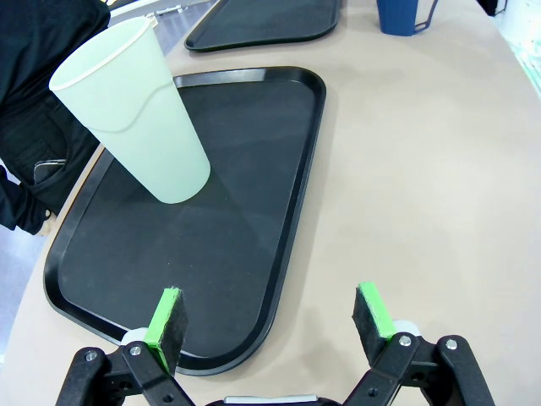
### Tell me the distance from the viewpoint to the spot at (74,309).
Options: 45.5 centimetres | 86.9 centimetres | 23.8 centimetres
23.8 centimetres

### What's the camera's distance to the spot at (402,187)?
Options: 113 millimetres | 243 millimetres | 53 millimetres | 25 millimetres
243 millimetres

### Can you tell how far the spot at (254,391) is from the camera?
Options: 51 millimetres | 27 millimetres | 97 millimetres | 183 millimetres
183 millimetres

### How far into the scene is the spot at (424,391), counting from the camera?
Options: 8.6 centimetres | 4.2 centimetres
8.6 centimetres

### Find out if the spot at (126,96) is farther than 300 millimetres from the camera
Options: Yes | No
No

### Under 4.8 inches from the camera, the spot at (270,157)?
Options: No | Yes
No

